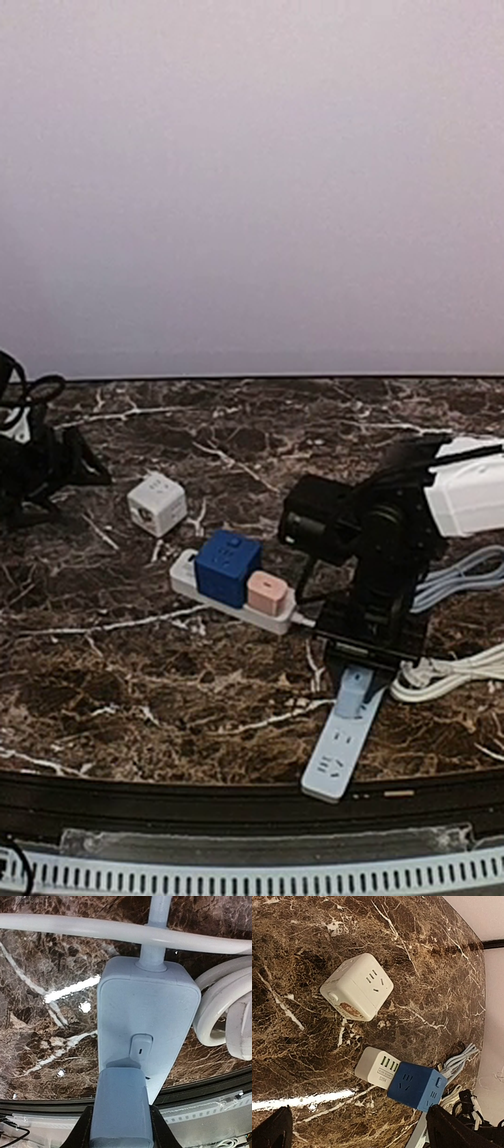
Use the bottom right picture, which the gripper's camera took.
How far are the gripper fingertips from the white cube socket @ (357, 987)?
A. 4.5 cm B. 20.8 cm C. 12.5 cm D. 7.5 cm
C.

